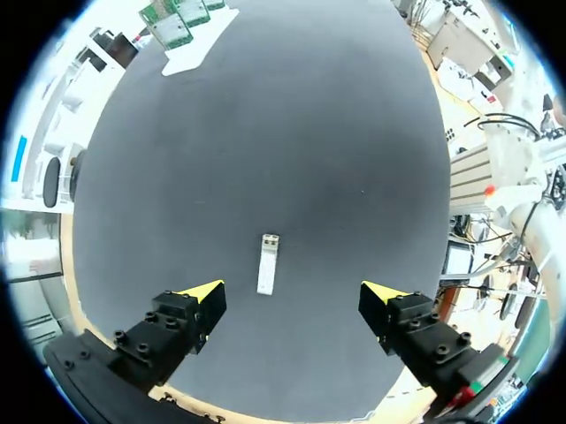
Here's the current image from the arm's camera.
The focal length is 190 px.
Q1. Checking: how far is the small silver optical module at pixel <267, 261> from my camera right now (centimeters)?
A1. 16.2 cm.

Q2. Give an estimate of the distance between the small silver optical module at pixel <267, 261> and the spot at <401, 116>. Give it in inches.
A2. 9.0 in.

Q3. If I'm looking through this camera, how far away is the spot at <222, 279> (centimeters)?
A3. 16.7 cm.

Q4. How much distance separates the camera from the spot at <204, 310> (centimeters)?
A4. 7.7 cm.

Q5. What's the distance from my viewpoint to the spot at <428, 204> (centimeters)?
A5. 16.7 cm.

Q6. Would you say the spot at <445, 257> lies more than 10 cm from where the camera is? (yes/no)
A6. Yes.

